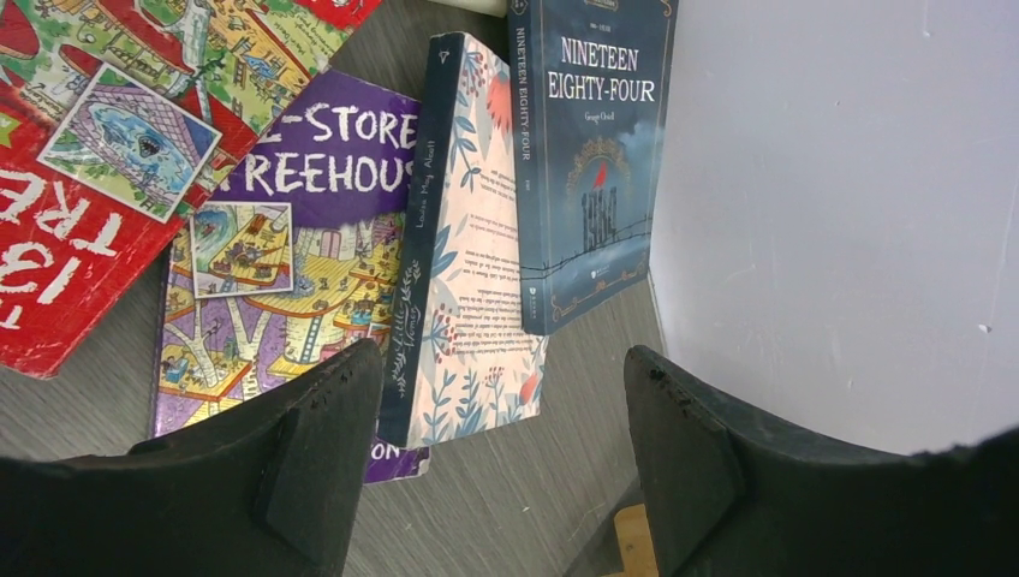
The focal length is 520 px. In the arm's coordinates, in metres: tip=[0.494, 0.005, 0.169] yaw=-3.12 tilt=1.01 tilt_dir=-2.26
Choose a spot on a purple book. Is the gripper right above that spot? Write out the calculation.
Purple book: pixel (285, 251)
Going straight down, the gripper lands at: (306, 298)
Gap right in the image: about -0.009 m
Gap up in the image: about 0.022 m
Image right, in the arm's axes = (cos(yaw), sin(yaw)) = (cos(-3.12), sin(-3.12)) = (-1.000, -0.022)
Image up, in the arm's axes = (-sin(yaw), cos(yaw)) = (0.022, -1.000)
Move = gap right * image right + gap up * image up = -0.009 * (-1.000, -0.022) + 0.022 * (0.022, -1.000) = (0.009, -0.022) m
New position = tip + move = (0.494, 0.005) + (0.009, -0.022) = (0.503, -0.017) m
Distance to move = sqrt(0.009^2 + (-0.022)^2) = 0.024 m
Lined up (within 0.02 m)? 0.024 >= 0.02, so no
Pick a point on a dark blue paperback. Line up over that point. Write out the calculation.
Dark blue paperback: pixel (593, 45)
Going straight down, the gripper lands at: (306, 298)
Gap right in the image: about 0.169 m
Gap up in the image: about 0.135 m
Image right, in the arm's axes = (cos(yaw), sin(yaw)) = (cos(-3.12), sin(-3.12)) = (-1.000, -0.022)
Image up, in the arm's axes = (-sin(yaw), cos(yaw)) = (0.022, -1.000)
Move = gap right * image right + gap up * image up = 0.169 * (-1.000, -0.022) + 0.135 * (0.022, -1.000) = (-0.166, -0.139) m
New position = tip + move = (0.494, 0.005) + (-0.166, -0.139) = (0.328, -0.134) m
Distance to move = sqrt((-0.166)^2 + (-0.139)^2) = 0.217 m
Lined up before the move (within 0.02 m)? 0.217 >= 0.02, so no
